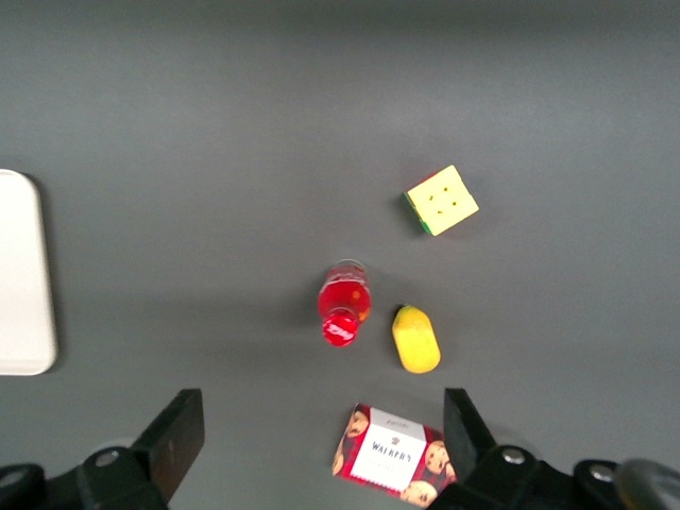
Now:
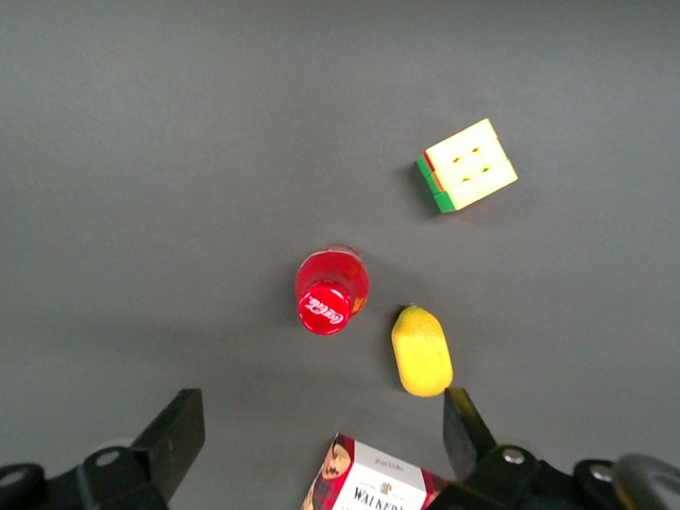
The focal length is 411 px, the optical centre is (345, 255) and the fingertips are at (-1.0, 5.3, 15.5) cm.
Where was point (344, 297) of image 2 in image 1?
[352, 321]
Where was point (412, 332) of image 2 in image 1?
[407, 326]
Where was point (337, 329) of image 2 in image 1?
[350, 342]
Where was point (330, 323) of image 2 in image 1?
[344, 339]
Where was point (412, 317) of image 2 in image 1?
[407, 315]
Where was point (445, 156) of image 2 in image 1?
[422, 196]
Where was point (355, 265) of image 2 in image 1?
[359, 289]
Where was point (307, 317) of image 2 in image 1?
[328, 335]
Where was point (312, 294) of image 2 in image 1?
[331, 322]
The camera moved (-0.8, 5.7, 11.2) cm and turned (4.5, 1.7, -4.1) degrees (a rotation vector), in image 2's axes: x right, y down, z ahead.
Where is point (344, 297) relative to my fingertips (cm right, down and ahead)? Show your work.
In image 1: (352, 321)
Lens distortion: small
Corrected for the turn = (352, 321) rotated by (-4.5, -1.7, 4.1) degrees = (334, 354)
Parallax in y = 354 - 297 = 57 px
Pixels from centre = 354 - 255 = 99 px
Depth = (focal length * move down - pixels from centre * move ahead) / parallax = (411 * 5.7 - 99 * 11.2) / 57 = (2342.7 - 1108.8) / 57 = 1233.9 / 57 = 21.6 cm
Right of the camera = (x - centre x) * depth / focal length = (344 - 345) * 21.6 / 411 = -0.1 cm
Down from the camera = (y - centre y) * depth / focal length = (297 - 255) * 21.6 / 411 = 2.2 cm
Offset = (right, down, depth) - fingertips = (-0.1, 2.2, 21.6) - (-1.0, 5.3, 15.5) = (0.9, -3.1, 6.1) cm
Between the fingers? no
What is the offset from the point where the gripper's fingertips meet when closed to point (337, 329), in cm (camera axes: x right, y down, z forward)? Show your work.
In image 1: (350, 342)
Lens distortion: small
Corrected for the turn = (350, 342) rotated by (-4.5, -1.7, 4.1) degrees = (330, 376)
Parallax in y = 376 - 329 = 47 px
Pixels from centre = 376 - 255 = 121 px
Depth = (focal length * move down - pixels from centre * move ahead) / parallax = (411 * 5.7 - 121 * 11.2) / 47 = (2342.7 - 1355.2) / 47 = 987.5 / 47 = 21.0 cm
Right of the camera = (x - centre x) * depth / focal length = (337 - 345) * 21.0 / 411 = -0.4 cm
Down from the camera = (y - centre y) * depth / focal length = (329 - 255) * 21.0 / 411 = 3.8 cm
Offset = (right, down, depth) - fingertips = (-0.4, 3.8, 21.0) - (-1.0, 5.3, 15.5) = (0.6, -1.5, 5.5) cm
Between the fingers? no
